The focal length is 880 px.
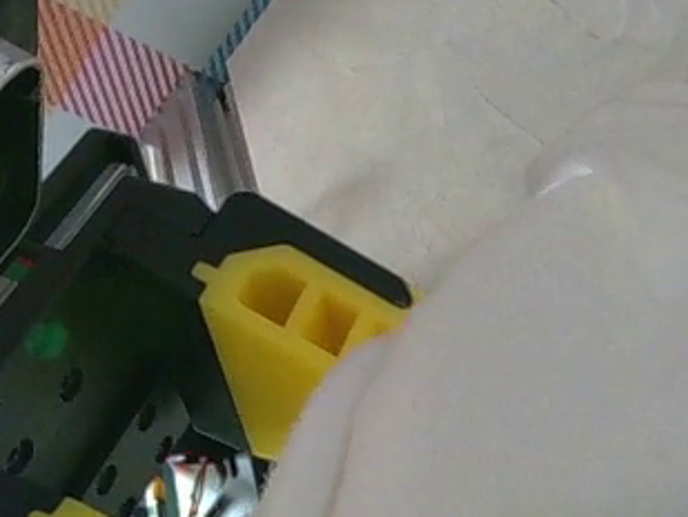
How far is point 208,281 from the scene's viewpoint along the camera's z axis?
0.503 ft

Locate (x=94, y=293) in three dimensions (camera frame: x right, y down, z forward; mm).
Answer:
(-45, 6, 155)

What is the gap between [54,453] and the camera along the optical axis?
0.512ft

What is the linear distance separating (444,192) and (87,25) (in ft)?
1.218

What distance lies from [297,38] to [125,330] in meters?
0.447

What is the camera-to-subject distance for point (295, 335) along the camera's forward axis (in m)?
0.152

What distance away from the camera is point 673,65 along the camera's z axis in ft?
1.124

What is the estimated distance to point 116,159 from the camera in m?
0.173

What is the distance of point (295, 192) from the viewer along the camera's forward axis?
52.4 centimetres

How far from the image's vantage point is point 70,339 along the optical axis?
152 millimetres

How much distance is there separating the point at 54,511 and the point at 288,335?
1.87 inches

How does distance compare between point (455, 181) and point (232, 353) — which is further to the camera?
point (455, 181)

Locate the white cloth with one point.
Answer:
(640, 388)

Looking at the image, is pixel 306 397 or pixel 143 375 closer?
pixel 306 397

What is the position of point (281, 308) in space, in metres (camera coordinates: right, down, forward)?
(-0.012, 0.009, 0.161)

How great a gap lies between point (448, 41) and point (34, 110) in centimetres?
36.7

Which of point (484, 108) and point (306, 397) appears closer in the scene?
point (306, 397)

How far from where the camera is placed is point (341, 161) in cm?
49.6
